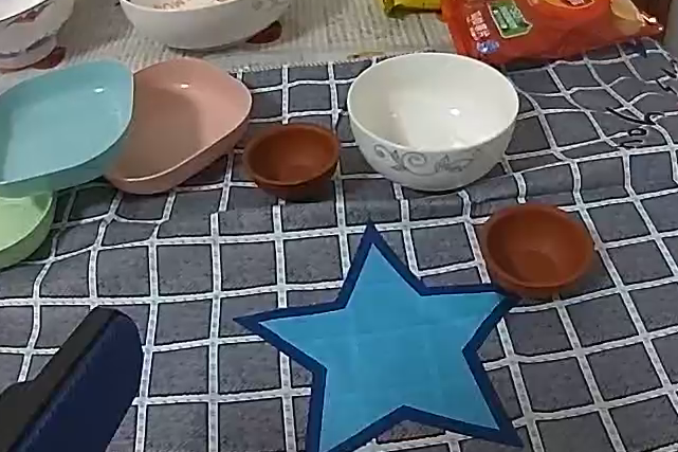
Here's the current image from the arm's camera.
The small brown bowl seen at (538, 251) sits toward which compass direction, west or east, if this photo was taken with the camera level and looking south?
(1) west (2) east
1
With pixel columns counted from the left edge, is the centre column minus the pink plate seen at (191, 108)'s column positive or negative?
(1) positive (2) negative
1
Which side edge, right or left, would the pink plate seen at (191, 108) leave the frame through if it took the longest horizontal path out?
(1) right (2) left
1
